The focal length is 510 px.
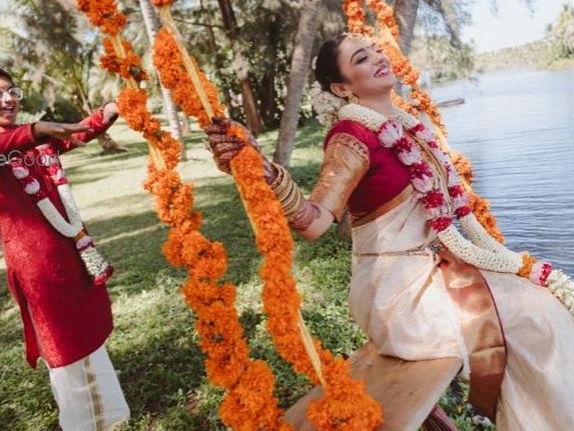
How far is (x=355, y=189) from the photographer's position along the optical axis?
2.36m

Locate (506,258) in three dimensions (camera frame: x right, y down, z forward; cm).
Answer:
(102, 20, 225)

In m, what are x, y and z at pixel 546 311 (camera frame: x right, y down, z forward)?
(1.08, 0.40, 2.01)

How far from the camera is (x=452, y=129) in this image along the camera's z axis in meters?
21.6

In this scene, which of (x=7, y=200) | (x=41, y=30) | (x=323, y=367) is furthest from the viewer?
(x=41, y=30)

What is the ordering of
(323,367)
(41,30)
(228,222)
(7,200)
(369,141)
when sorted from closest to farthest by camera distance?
(323,367), (369,141), (7,200), (228,222), (41,30)

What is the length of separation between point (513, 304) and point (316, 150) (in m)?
14.3

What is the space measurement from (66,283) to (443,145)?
2.67 m

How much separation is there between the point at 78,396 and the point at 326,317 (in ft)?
6.81

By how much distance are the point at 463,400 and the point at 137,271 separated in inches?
204

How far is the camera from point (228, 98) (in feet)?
72.2

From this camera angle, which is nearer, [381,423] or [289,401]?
[381,423]

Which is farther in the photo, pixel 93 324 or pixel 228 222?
pixel 228 222

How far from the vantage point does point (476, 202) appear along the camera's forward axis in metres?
3.24

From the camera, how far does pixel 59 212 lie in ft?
11.2

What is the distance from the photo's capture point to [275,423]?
202cm

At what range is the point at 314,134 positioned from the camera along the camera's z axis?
20.7 meters

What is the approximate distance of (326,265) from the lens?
20.7ft

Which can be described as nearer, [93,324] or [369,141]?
[369,141]

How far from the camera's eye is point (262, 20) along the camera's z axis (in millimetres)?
18786

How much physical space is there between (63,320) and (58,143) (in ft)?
3.63

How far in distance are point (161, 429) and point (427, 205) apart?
2.61m

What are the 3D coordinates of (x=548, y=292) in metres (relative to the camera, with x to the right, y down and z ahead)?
(1.17, 0.35, 2.15)
